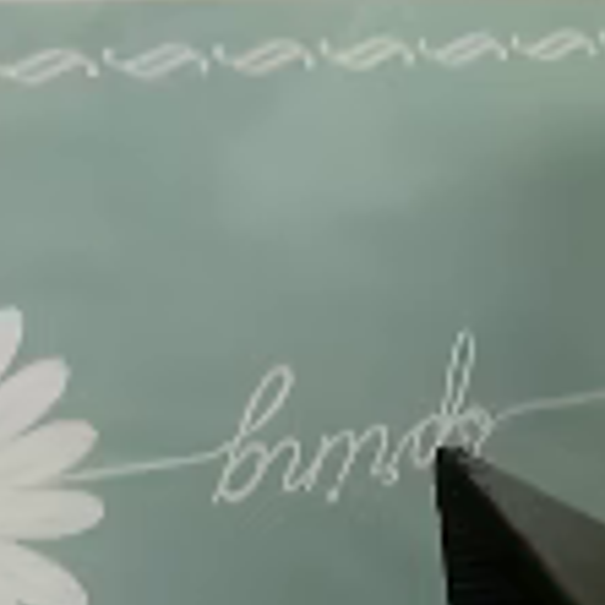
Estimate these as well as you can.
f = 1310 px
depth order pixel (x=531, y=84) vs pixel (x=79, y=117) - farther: Pixel (x=531, y=84)
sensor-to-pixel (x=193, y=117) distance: 38.0 centimetres
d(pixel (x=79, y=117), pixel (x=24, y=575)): 12.8 centimetres
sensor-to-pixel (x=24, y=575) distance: 35.1 centimetres
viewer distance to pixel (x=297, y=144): 39.4 centimetres
